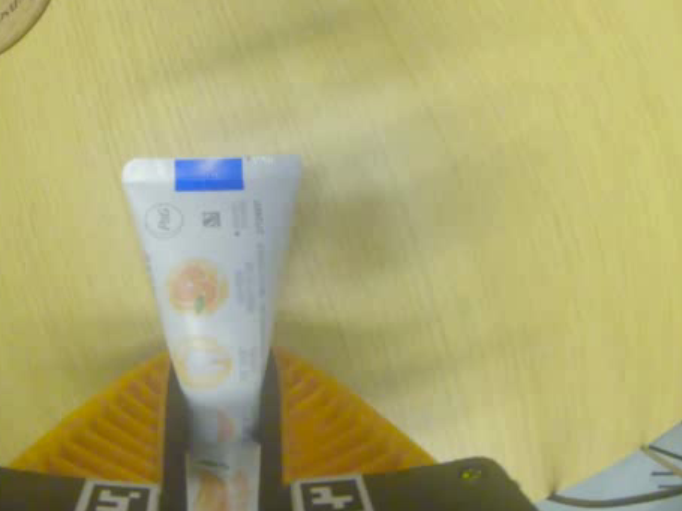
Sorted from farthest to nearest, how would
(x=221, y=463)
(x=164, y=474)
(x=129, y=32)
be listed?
1. (x=129, y=32)
2. (x=221, y=463)
3. (x=164, y=474)

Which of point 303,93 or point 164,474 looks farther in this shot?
point 303,93

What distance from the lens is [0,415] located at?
0.20 m

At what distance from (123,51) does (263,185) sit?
140mm

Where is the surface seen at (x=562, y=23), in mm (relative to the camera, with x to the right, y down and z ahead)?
(113, -114, 193)

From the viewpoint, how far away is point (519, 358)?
206 mm

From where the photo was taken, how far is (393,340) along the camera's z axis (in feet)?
0.67

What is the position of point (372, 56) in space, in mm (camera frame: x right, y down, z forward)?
(17, -93, 192)

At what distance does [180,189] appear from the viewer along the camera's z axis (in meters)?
0.10

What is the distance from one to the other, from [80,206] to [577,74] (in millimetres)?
235

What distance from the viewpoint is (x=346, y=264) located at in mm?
199

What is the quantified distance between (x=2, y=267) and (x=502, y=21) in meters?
0.27

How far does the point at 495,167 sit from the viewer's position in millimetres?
197

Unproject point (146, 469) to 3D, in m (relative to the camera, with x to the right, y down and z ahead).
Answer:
(-0.036, 0.052, 0.088)

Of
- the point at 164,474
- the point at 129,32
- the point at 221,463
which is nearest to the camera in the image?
the point at 164,474

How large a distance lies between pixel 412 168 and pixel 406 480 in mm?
142

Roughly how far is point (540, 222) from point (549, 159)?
0.03 metres

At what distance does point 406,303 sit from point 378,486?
0.12 meters

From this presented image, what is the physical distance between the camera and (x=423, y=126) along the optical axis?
0.640ft

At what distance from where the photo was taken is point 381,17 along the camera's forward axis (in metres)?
0.19

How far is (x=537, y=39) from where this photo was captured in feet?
0.63

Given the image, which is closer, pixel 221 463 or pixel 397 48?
pixel 221 463

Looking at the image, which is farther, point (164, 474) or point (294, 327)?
point (294, 327)
